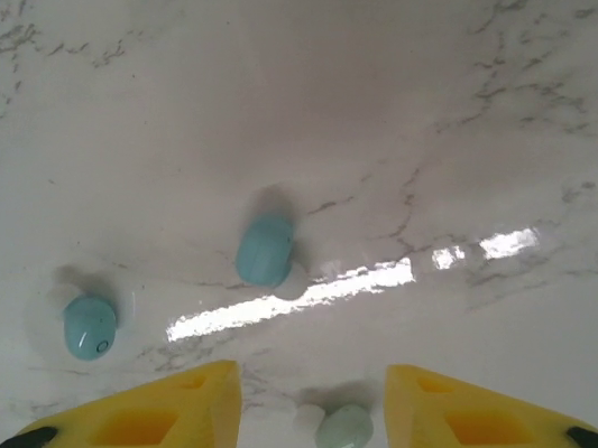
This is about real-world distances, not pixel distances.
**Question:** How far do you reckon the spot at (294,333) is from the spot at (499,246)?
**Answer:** 0.070 metres

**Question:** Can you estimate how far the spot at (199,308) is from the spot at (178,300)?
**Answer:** 0.007 metres

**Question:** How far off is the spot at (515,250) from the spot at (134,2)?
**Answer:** 0.123 metres

